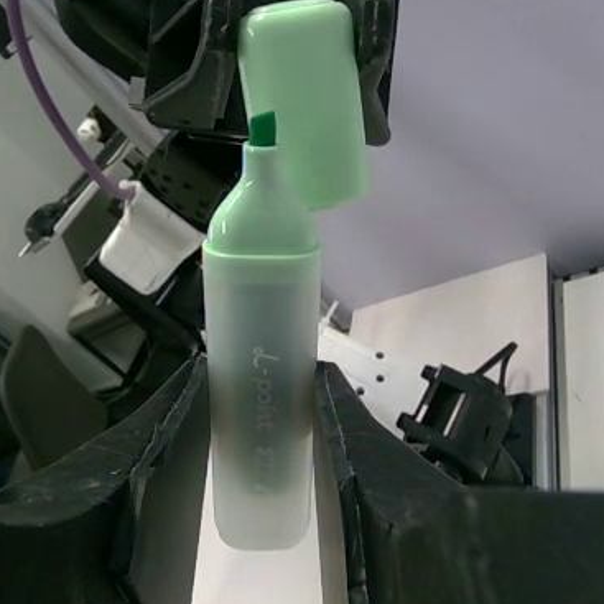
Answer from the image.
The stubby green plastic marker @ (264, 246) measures 23 mm across.
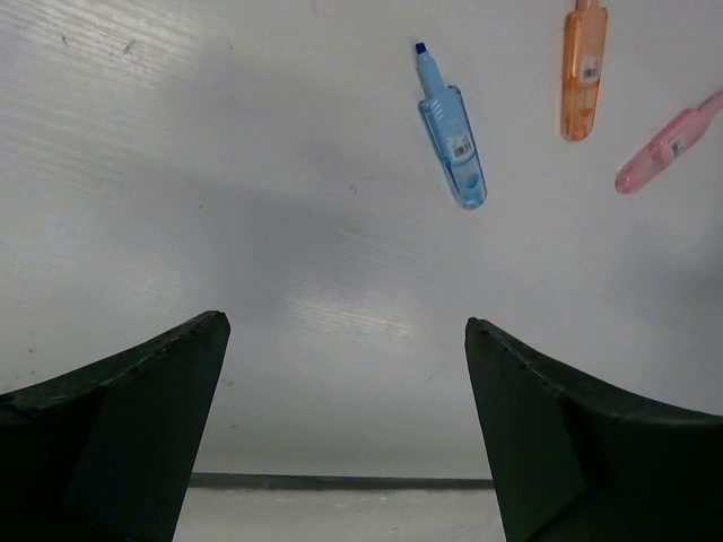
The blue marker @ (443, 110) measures 26 mm across.
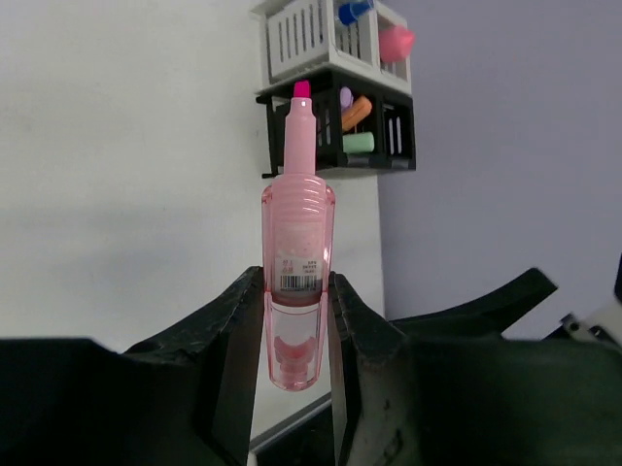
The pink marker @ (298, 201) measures 26 mm across.
